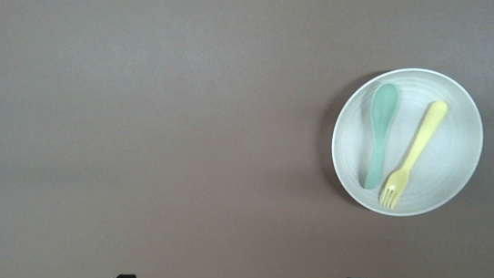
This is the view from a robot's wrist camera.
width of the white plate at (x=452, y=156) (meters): 0.20
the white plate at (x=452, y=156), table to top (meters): 0.02
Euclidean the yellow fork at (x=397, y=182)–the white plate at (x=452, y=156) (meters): 0.08
